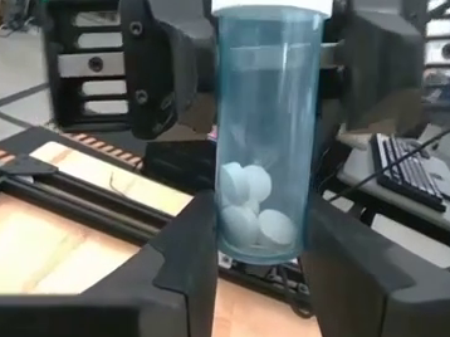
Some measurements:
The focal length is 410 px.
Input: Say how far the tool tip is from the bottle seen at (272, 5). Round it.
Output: Looks like 5 cm.
